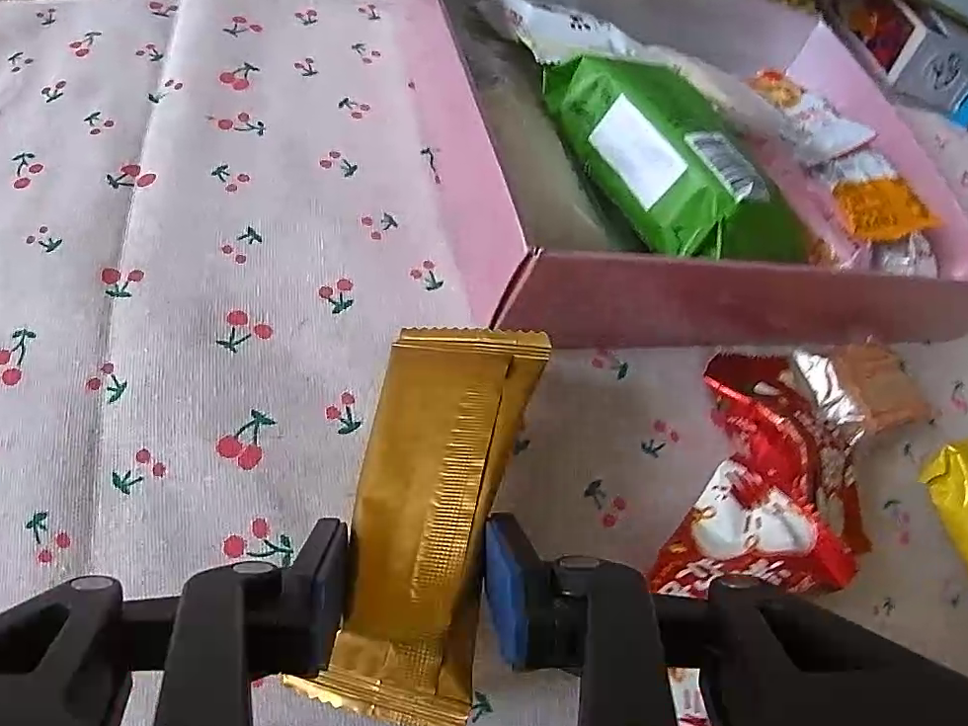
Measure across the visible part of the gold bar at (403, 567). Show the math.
Physical size: about 8.2 cm
Endpoints: (371, 717), (456, 329)
Size in the image = sqrt((456 - 371)^2 + (717 - 329)^2) = 397 px
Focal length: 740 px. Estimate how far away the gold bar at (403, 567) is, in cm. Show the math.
Depth = focal length * physical size / size in the image = 740 * 8.2 / 397 = 15.3 cm
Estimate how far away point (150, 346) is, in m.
0.203
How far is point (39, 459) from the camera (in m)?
0.179
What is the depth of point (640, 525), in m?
0.201
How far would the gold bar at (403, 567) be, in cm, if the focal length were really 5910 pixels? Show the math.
Depth = focal length * physical size / size in the image = 5910 * 8.2 / 397 = 122.1 cm
